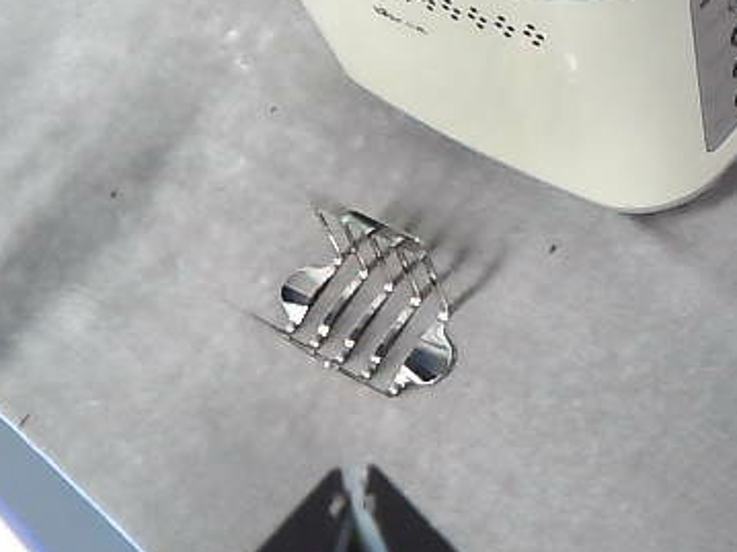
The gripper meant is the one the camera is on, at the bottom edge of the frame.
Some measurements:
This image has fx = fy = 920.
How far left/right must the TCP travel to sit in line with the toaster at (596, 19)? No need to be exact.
84 mm right
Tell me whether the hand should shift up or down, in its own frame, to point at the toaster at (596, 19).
up
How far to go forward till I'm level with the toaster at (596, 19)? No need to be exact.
237 mm
